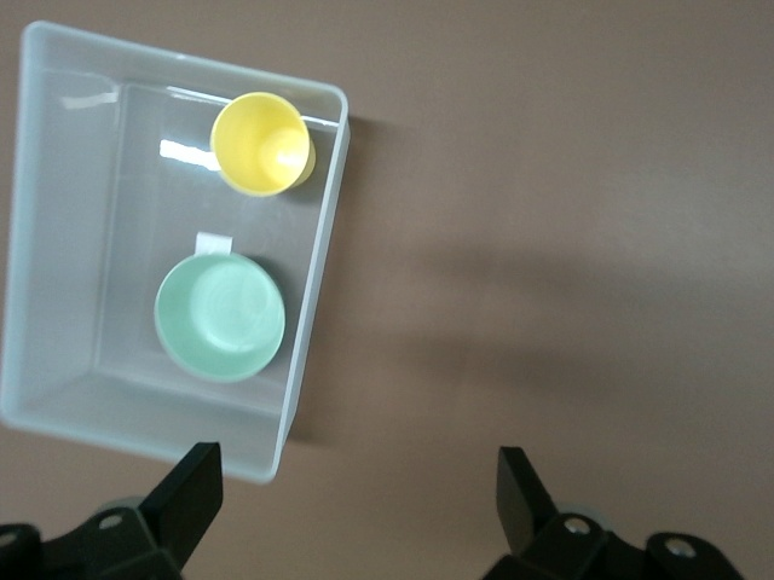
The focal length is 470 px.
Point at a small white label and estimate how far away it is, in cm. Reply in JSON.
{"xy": [208, 242], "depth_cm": 46.4}
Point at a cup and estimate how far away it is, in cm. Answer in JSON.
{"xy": [261, 145], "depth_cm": 43.9}
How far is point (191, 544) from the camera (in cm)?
12.7
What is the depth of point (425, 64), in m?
0.427
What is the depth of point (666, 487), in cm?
48.6
